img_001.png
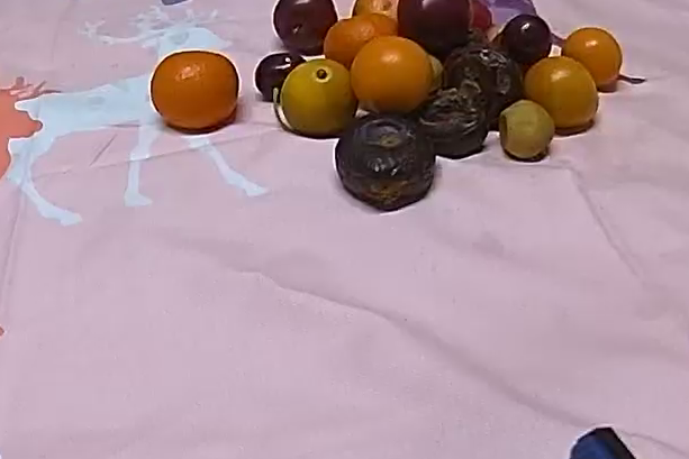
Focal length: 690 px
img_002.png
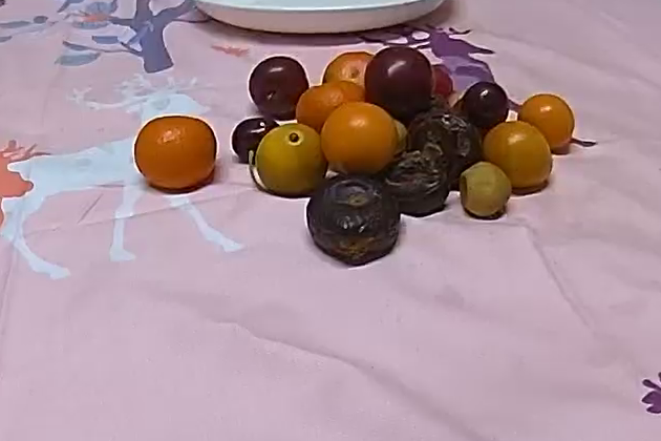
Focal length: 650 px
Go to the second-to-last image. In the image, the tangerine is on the left.
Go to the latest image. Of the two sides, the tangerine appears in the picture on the left.
